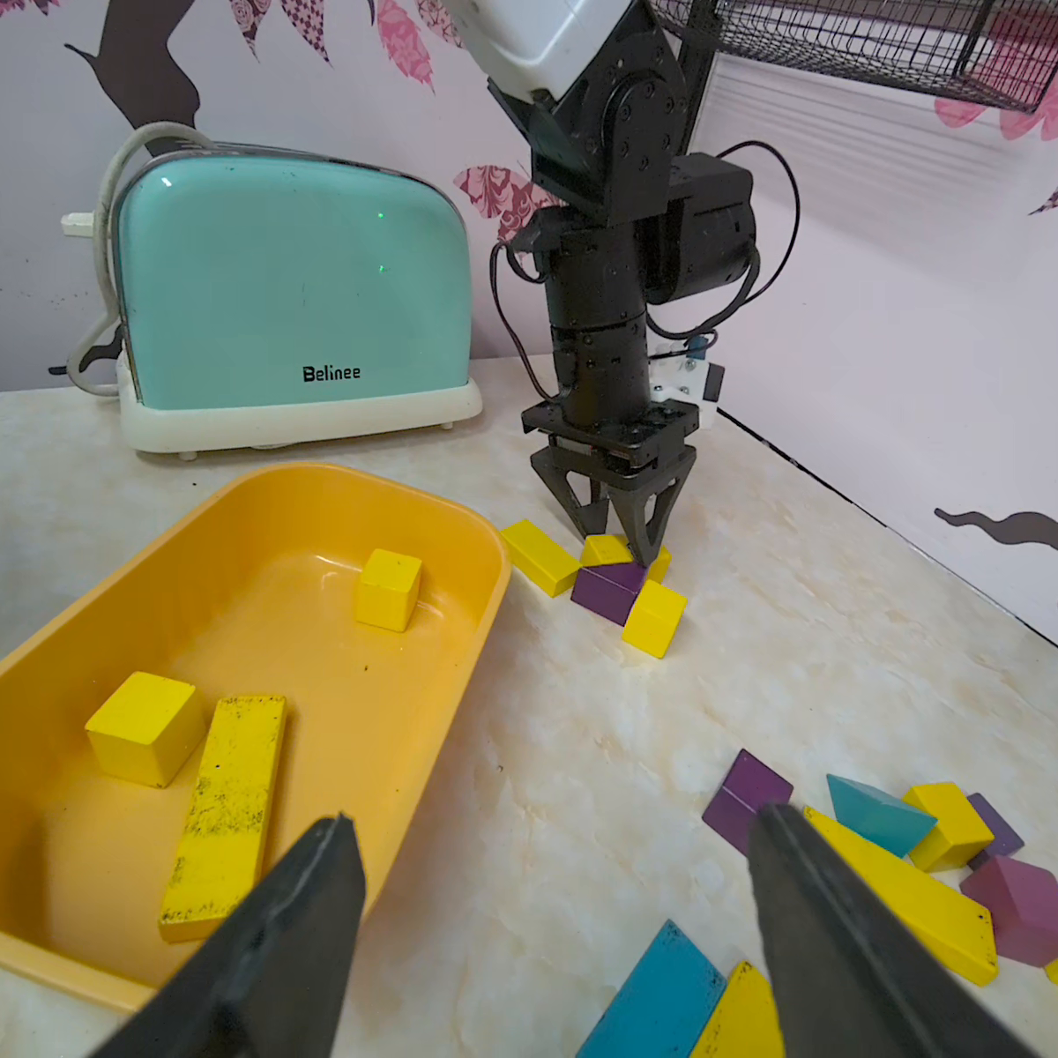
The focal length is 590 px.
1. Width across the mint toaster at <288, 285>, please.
About 0.243 m
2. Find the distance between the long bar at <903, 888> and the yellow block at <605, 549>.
About 0.236 m
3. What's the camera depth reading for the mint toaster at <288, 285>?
About 0.413 m
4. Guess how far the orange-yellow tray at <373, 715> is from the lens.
About 0.307 m
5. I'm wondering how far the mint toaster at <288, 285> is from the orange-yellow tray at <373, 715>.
About 0.282 m
